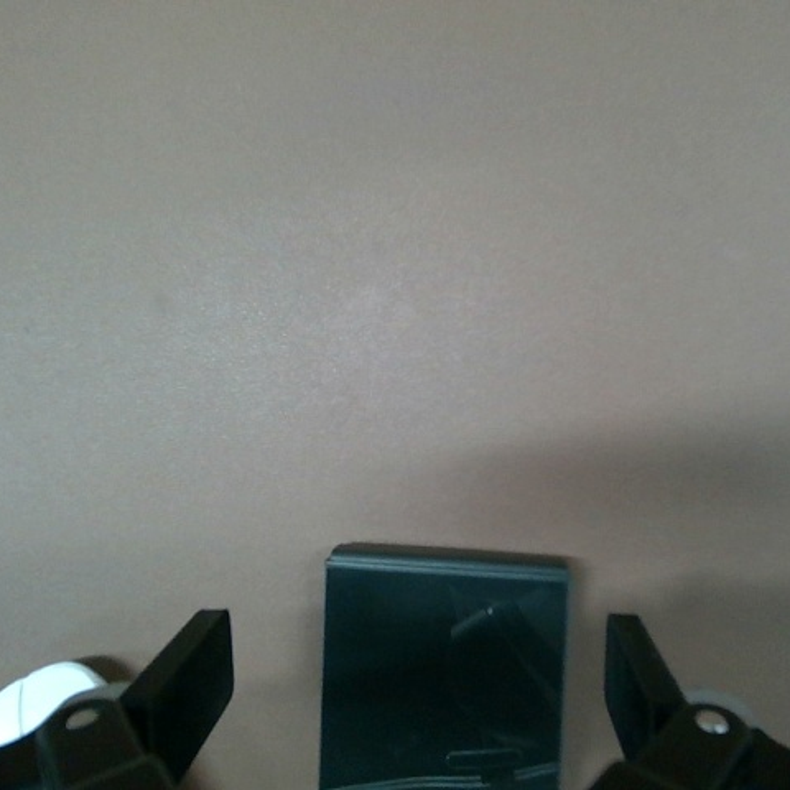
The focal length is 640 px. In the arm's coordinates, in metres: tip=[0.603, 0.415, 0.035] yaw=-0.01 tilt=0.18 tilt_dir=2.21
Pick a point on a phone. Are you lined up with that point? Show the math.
Phone: at (448, 667)
Going straight down, the gripper lands at: (439, 599)
Error right in the picture ≈ 0.003 m
Error up in the picture ≈ -0.021 m
Picture right, in the arm's axes = (cos(yaw), sin(yaw)) = (cos(-0.01), sin(-0.01)) = (1.000, -0.010)
Picture up, in the arm's axes = (-sin(yaw), cos(yaw)) = (0.010, 1.000)
Move = error right × picture right + error up × picture up = 0.003 × (1.000, -0.010) + (-0.021) × (0.010, 1.000) = (0.003, -0.021) m
Target = tip + move = (0.603, 0.415) + (0.003, -0.021) = (0.606, 0.394) m
Distance to move = √(0.003² + (-0.021)²) = 0.021 m
Lined up (within 0.02 m)? 0.021 ≥ 0.02, so no
